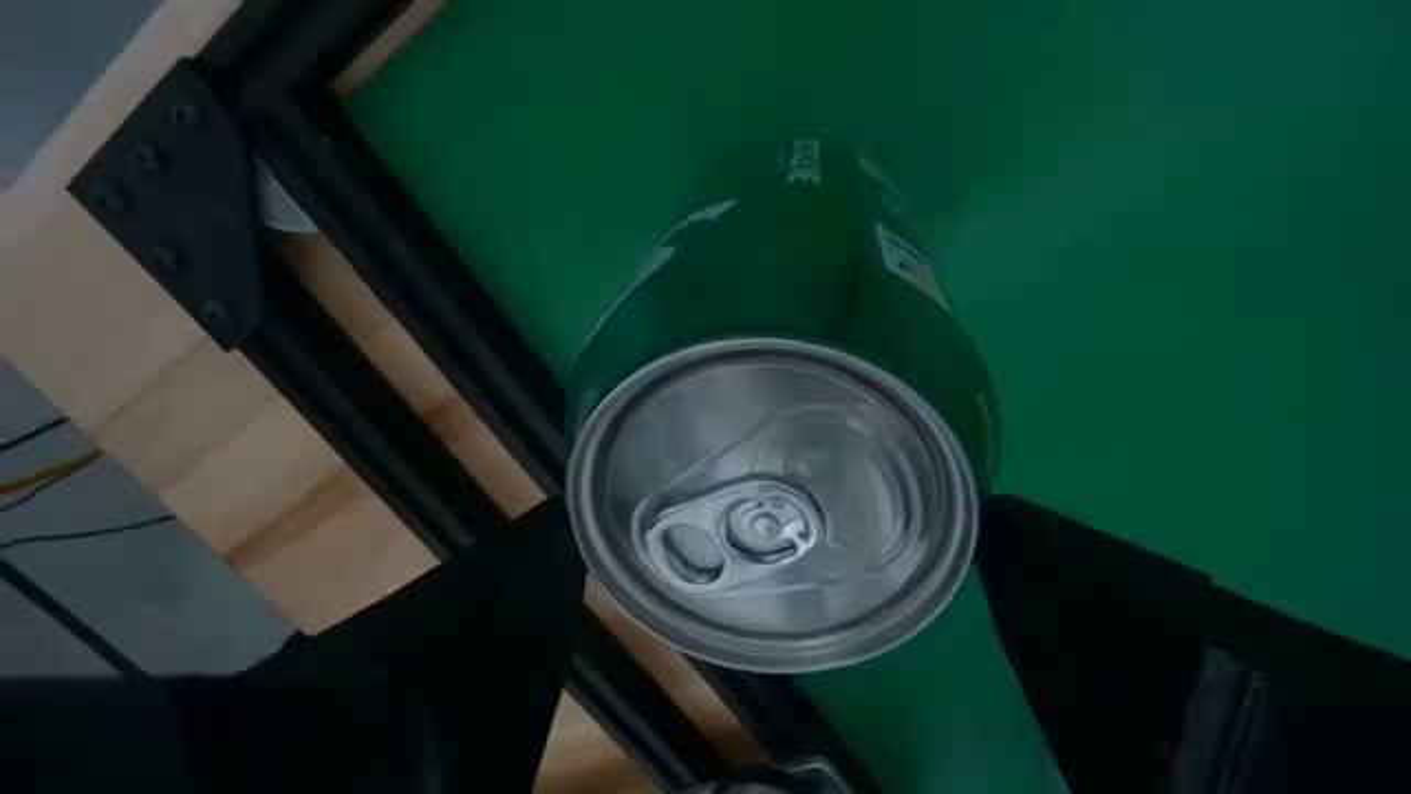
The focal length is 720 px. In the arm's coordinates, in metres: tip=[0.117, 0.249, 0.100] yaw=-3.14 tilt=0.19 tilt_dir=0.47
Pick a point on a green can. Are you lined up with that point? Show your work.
Green can: pixel (785, 415)
Going straight down, the gripper lands at: (776, 529)
Offset right in the image ≈ 0.001 m
Offset up in the image ≈ 0.024 m
Image right, in the arm's axes = (cos(yaw), sin(yaw)) = (cos(-3.14), sin(-3.14)) = (-1.000, -0.002)
Image up, in the arm's axes = (-sin(yaw), cos(yaw)) = (0.002, -1.000)
Move = offset right × image right + offset up × image up = 0.001 × (-1.000, -0.002) + 0.024 × (0.002, -1.000) = (-0.001, -0.024) m
Goal = tip + move = (0.117, 0.249) + (-0.001, -0.024) = (0.116, 0.225) m
Length of the move = √((-0.001)² + (-0.024)²) = 0.024 m
Lined up (within 0.02 m)? 0.024 ≥ 0.02, so no
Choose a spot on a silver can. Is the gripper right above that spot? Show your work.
Silver can: pixel (777, 499)
Going straight down, the gripper lands at: (776, 529)
Offset right in the image ≈ 0.001 m
Offset up in the image ≈ 0.013 m
Image right, in the arm's axes = (cos(yaw), sin(yaw)) = (cos(-3.14), sin(-3.14)) = (-1.000, -0.002)
Image up, in the arm's axes = (-sin(yaw), cos(yaw)) = (0.002, -1.000)
Move = offset right × image right + offset up × image up = 0.001 × (-1.000, -0.002) + 0.013 × (0.002, -1.000) = (-0.001, -0.013) m
Goal = tip + move = (0.117, 0.249) + (-0.001, -0.013) = (0.116, 0.236) m
Length of the move = √((-0.001)² + (-0.013)²) = 0.013 m
Lined up (within 0.02 m)? 0.013 < 0.02, so yes
